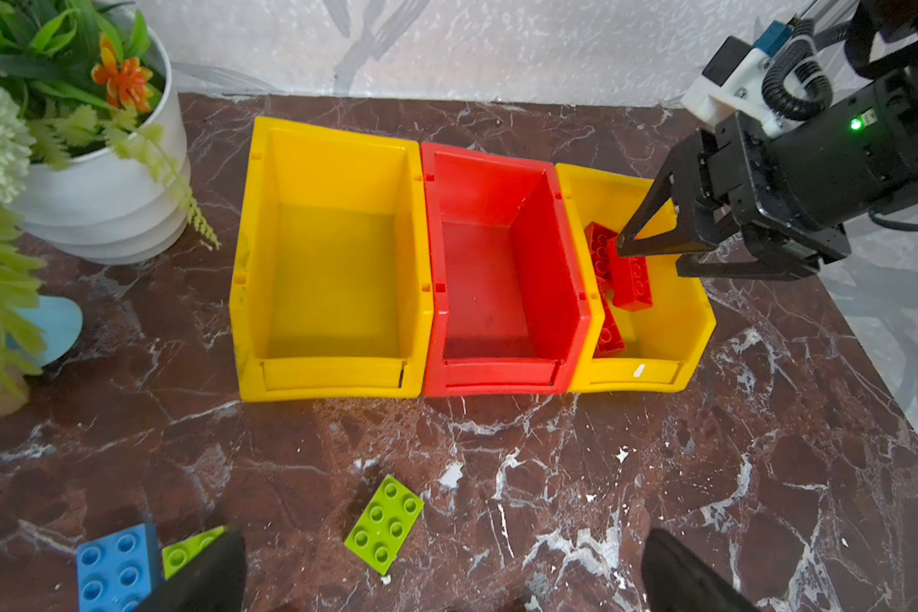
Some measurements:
(1) What is the longest dimension of the yellow bin at column 332, row 299?
Solution: 18.2 cm
(2) check: width of the lime green lego at column 380, row 532 < 1.9 cm?
Solution: no
(3) Measure the width of the yellow bin at column 332, row 299 from the image.
Solution: 12.1 cm
(4) Can you tell me which is farther away, the lime green lego at column 380, row 532 or the yellow bin at column 332, row 299?
Solution: the yellow bin
(5) What's the distance to the blue brick at column 118, row 562 from the camera position?
Solution: 22.1 cm
